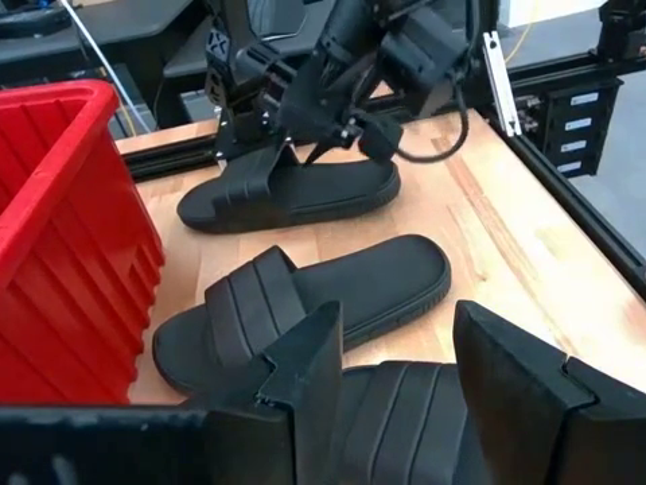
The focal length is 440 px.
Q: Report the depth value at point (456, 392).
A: 0.274 m
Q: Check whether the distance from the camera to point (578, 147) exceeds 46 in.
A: No
